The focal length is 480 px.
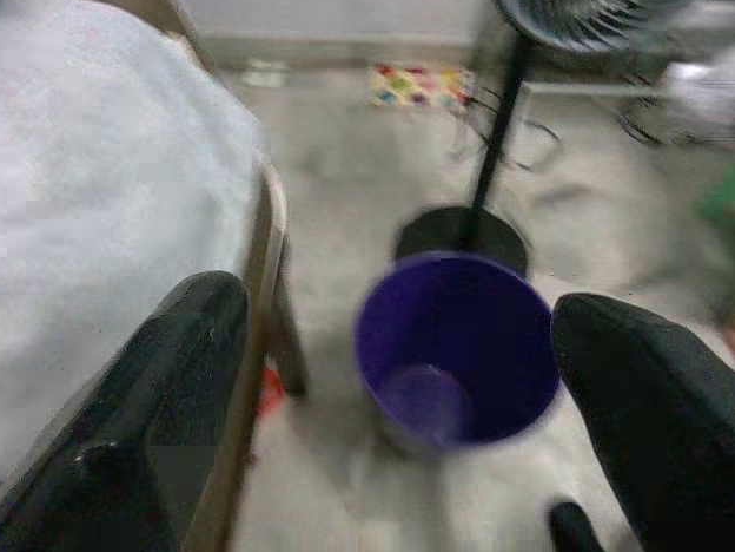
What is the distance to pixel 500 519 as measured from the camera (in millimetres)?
731

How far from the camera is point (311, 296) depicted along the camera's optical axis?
0.929m

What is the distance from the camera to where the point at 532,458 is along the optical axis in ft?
2.576

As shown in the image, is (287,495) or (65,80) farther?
(287,495)

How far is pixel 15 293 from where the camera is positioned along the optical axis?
153 millimetres

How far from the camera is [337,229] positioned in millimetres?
1018

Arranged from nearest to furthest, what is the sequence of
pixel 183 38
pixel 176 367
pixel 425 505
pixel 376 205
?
pixel 176 367
pixel 183 38
pixel 425 505
pixel 376 205

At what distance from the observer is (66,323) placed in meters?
0.164

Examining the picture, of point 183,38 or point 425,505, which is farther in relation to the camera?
point 425,505

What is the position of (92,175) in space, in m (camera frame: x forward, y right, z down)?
(0.178, -0.102, -0.037)

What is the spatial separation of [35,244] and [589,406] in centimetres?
17.0

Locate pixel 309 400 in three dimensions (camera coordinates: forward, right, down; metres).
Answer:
(0.834, -0.101, 0.217)

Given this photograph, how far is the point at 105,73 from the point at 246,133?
82 millimetres

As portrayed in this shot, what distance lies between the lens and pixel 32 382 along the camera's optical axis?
156mm

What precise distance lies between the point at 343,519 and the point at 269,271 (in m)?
0.521

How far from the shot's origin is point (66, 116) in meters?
0.176

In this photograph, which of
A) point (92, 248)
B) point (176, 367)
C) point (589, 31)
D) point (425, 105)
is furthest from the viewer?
point (425, 105)

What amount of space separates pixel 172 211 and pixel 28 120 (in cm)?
5.8

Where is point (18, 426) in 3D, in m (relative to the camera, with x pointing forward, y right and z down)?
(0.154, -0.112, 0.048)

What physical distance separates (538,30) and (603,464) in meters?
0.512

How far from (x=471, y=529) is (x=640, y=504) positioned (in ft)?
2.449

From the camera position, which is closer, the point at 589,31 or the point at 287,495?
the point at 589,31

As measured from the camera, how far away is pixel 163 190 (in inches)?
7.97
